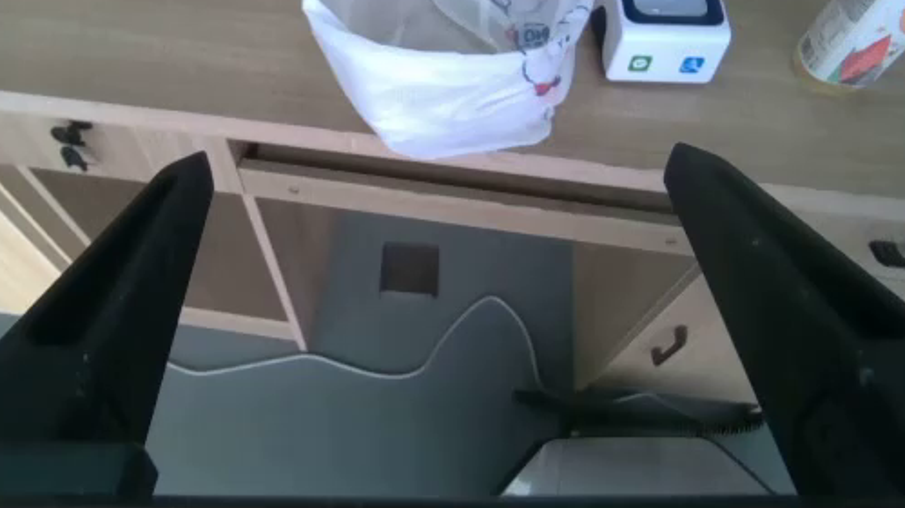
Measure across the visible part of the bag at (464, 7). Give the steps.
Real span ~ 22.2 cm
Opposite edges: (303, 7), (590, 7)
Apparent span = 590 - 303 = 287 px
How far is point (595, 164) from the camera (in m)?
0.483
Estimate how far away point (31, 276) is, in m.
0.901
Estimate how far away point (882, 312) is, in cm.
8.4
